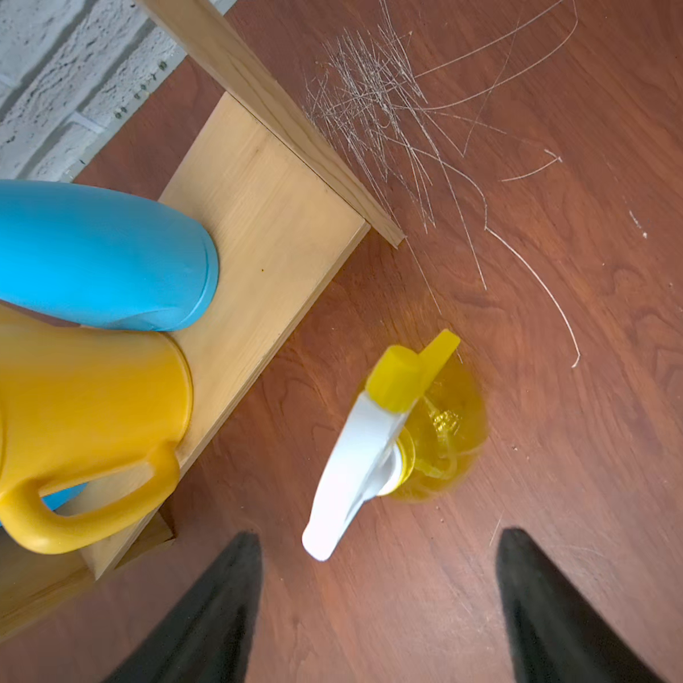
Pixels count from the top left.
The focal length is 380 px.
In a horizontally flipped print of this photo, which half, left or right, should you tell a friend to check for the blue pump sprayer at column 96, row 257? right
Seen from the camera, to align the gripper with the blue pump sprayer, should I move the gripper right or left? left
